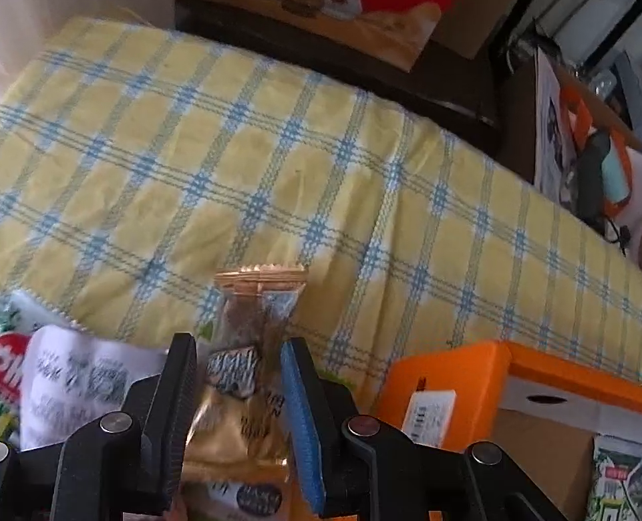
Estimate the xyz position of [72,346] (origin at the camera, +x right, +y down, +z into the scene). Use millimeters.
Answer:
(-76, 28, 109)

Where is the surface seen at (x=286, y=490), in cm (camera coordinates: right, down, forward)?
(-0.9, 8.4, 13.3)

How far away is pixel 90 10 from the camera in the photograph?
228 millimetres

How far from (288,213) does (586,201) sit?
0.480 meters

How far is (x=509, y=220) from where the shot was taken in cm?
21.2

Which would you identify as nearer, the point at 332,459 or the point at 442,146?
the point at 332,459

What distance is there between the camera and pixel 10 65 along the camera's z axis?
17.2cm

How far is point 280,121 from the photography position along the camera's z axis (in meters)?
0.192

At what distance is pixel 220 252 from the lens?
167 millimetres

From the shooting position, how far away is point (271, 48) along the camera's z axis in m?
0.441

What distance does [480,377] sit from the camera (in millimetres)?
106

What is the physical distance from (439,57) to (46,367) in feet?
1.819

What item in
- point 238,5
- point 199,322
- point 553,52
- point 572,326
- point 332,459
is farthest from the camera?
point 553,52

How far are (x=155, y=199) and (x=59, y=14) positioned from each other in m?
0.164

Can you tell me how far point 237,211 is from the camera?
174mm

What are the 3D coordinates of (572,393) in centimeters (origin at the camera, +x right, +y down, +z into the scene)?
(9.6, 4.9, 12.6)

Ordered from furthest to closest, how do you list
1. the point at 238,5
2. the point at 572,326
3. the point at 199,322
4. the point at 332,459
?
the point at 238,5, the point at 572,326, the point at 199,322, the point at 332,459

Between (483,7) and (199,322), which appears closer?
(199,322)

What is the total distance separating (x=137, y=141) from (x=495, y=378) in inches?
6.91

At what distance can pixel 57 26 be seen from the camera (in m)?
0.189

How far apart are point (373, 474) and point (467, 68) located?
1.854 ft
